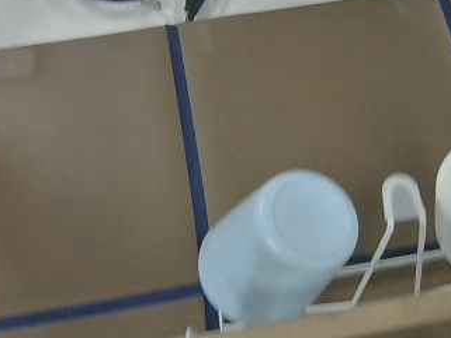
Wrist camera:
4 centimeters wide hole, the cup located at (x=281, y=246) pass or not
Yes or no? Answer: no
